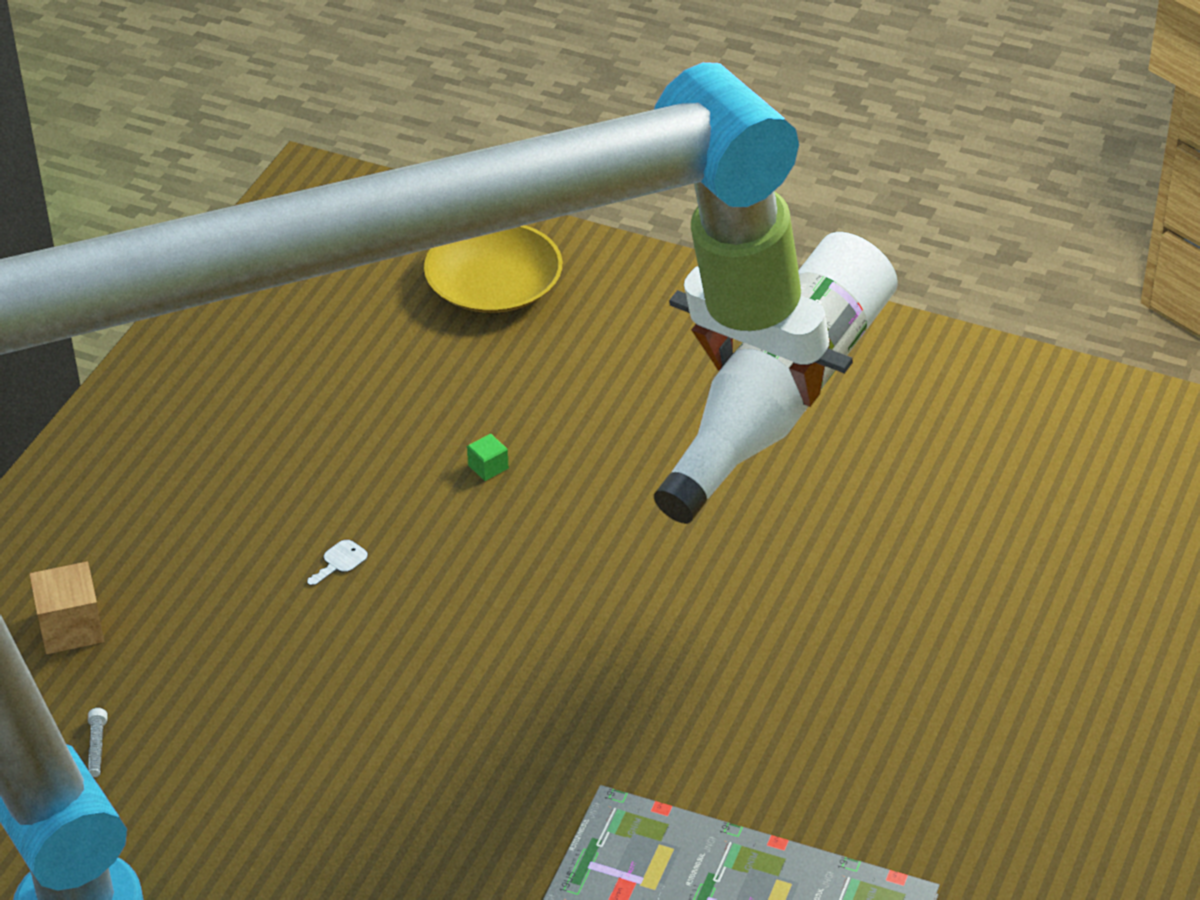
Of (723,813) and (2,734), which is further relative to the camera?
(723,813)

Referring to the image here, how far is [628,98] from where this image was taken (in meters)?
3.788

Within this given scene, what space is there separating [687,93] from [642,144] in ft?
0.202

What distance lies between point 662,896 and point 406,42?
2.333 metres

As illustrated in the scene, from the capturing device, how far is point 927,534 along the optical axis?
1.988 meters

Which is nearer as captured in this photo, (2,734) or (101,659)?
(2,734)

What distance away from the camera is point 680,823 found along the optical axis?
178.5 cm

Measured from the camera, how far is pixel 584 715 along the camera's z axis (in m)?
1.867

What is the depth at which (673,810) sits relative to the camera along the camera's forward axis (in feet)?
5.882

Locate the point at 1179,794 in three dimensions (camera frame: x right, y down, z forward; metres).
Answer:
(0.381, 0.226, 1.811)

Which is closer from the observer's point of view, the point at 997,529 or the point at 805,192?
the point at 997,529

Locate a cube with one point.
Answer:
[487,457]

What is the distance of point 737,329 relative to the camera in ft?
5.655

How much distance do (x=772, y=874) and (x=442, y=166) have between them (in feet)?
1.717

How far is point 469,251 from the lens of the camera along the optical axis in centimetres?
221.5

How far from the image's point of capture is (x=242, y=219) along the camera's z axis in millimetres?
1457

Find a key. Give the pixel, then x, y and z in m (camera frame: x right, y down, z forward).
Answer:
(340, 560), at (-0.186, 0.079, 1.972)

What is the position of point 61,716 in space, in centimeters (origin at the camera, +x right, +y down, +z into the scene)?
(-36.6, 18.1, 187.2)

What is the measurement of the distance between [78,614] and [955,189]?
6.485 feet
